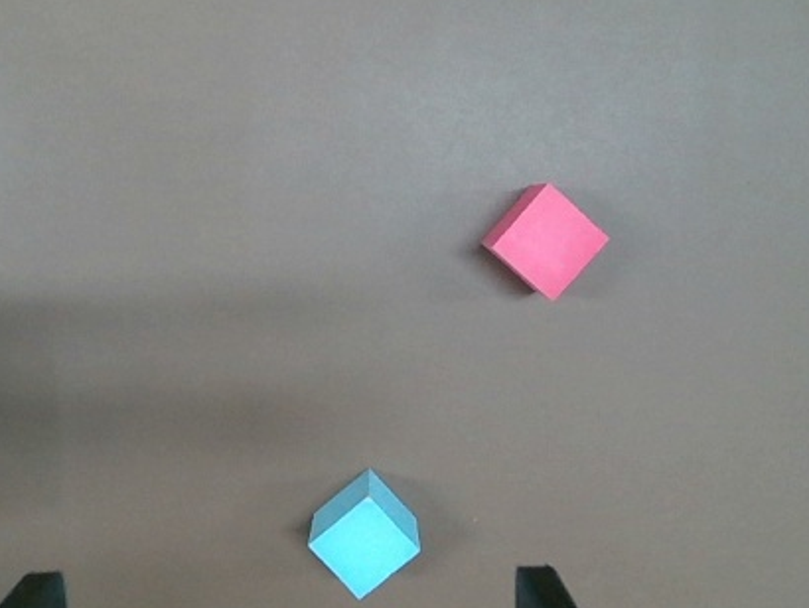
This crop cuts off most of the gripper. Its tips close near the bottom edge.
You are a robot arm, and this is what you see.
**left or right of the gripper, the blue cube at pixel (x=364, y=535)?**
right

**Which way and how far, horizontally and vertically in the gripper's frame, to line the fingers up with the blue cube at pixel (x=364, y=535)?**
29 mm to the right, then 161 mm down

